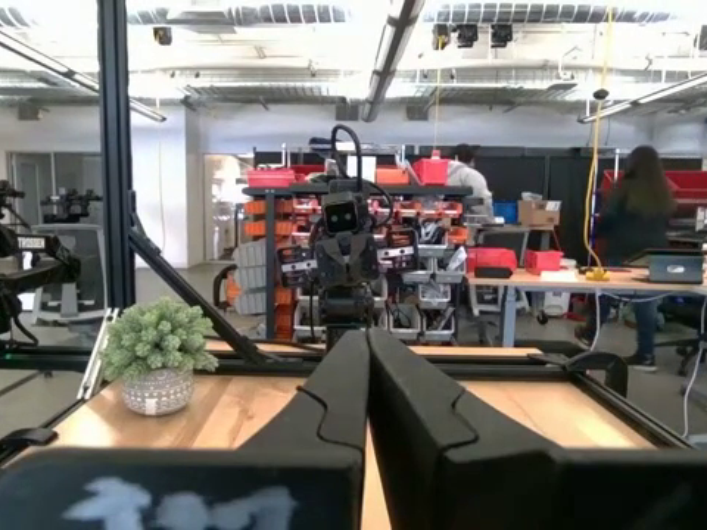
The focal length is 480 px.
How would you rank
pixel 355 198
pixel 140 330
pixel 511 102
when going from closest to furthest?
pixel 140 330 < pixel 355 198 < pixel 511 102

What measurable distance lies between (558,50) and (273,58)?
8.523ft

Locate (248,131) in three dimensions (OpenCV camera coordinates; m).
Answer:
(-1.155, -1.452, 5.083)

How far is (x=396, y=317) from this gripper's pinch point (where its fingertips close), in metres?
2.37

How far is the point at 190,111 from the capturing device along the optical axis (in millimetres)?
5037

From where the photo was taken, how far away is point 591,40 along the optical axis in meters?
4.19

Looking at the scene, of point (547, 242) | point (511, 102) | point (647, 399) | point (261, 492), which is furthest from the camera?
point (511, 102)

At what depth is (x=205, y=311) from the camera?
0.75 m

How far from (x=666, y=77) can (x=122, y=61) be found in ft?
17.99

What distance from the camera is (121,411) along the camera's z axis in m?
0.61

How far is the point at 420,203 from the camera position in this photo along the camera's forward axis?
95.23 inches

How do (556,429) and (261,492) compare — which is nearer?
(261,492)

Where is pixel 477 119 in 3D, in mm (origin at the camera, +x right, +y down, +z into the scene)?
(1287, -1518, 5064)

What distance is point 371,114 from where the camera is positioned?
4950mm

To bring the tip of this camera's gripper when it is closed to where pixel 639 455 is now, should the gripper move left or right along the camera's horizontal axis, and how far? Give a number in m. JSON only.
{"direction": "right", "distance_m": 0.019}

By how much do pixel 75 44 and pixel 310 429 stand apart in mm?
5041

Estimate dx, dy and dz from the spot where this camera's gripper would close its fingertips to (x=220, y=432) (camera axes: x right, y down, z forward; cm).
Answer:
(-16.7, 18.8, 46.2)

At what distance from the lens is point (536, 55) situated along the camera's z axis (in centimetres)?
435.7

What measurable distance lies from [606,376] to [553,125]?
4.88 m

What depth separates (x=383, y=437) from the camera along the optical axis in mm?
85

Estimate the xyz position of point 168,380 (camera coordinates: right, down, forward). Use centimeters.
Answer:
(-23.7, 14.8, 58.8)

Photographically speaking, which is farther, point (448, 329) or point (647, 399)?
point (647, 399)

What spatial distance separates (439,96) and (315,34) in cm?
153.8

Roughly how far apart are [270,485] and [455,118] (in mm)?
5364

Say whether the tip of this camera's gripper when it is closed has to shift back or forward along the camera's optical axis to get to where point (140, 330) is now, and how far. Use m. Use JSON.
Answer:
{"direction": "forward", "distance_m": 0.471}

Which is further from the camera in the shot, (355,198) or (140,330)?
(355,198)

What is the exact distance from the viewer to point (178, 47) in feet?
14.08
